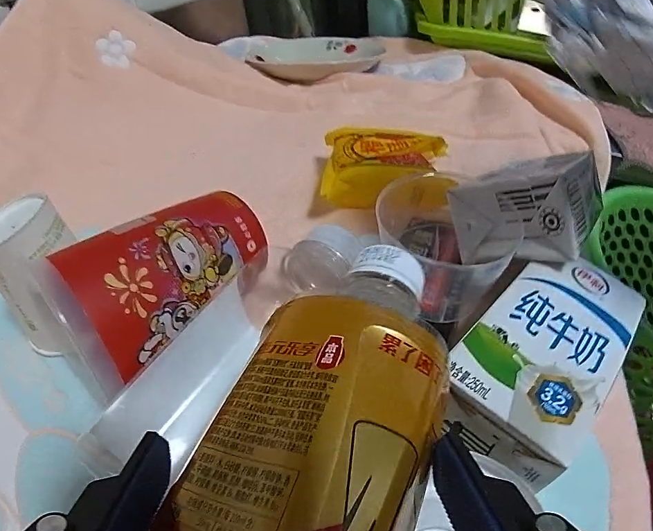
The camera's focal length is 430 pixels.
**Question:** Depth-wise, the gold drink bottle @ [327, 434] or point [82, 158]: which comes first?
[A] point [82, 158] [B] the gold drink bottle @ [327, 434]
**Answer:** [B] the gold drink bottle @ [327, 434]

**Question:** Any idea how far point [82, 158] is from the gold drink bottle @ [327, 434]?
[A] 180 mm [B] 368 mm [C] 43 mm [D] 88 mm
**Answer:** [B] 368 mm

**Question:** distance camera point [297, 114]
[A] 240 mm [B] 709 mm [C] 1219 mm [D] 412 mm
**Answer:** [D] 412 mm

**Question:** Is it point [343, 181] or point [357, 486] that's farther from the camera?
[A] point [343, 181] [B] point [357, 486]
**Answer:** [A] point [343, 181]

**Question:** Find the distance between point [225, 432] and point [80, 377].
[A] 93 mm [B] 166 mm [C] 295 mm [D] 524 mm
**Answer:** [B] 166 mm

